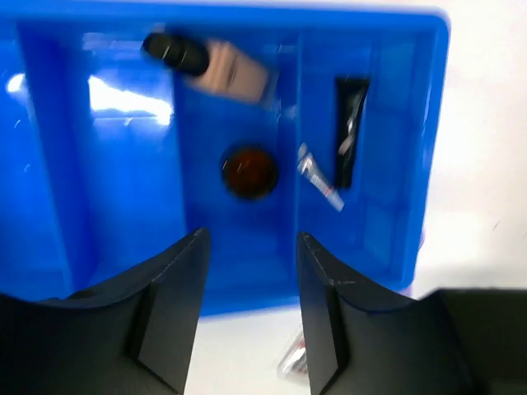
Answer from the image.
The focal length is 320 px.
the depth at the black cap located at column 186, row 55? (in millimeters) 180 millimeters.
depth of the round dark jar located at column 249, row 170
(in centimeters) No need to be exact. 25 centimeters.
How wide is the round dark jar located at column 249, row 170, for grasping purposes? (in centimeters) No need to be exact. 4 centimeters.
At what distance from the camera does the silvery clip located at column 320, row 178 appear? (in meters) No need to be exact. 0.29 meters.
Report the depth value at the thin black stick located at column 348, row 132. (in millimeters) 276 millimeters.
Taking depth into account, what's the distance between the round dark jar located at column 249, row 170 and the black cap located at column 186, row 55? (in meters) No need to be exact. 0.10 meters.
